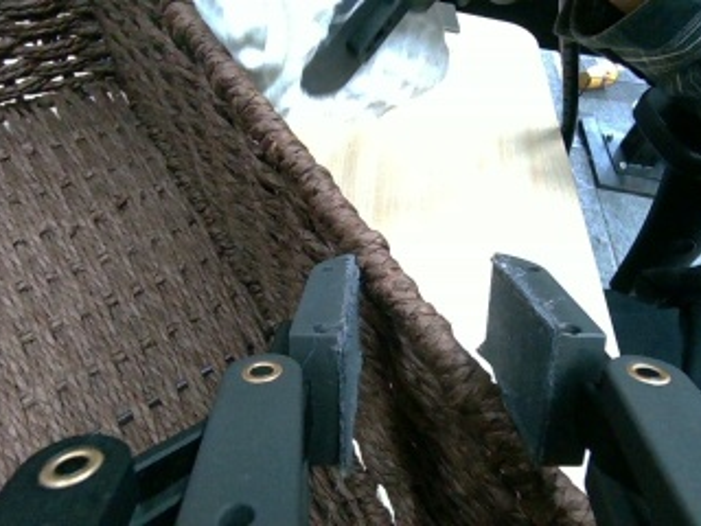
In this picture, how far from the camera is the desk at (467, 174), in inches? Approx. 11.9 inches
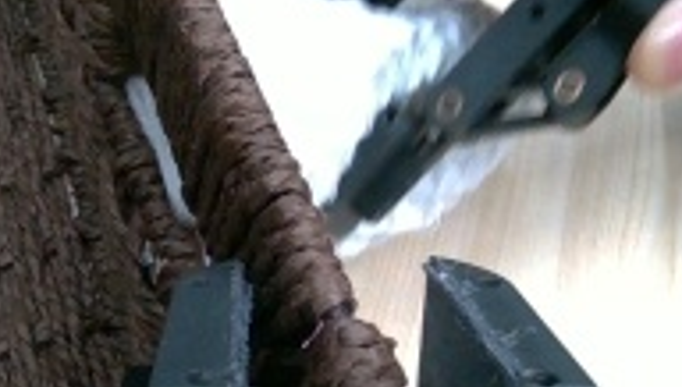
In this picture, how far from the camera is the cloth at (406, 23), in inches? Approx. 6.7 inches
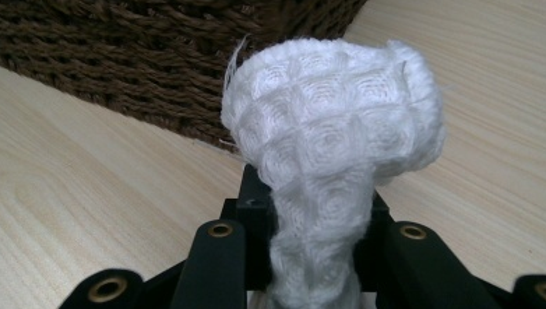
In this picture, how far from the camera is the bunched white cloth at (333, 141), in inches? Approx. 2.6 inches
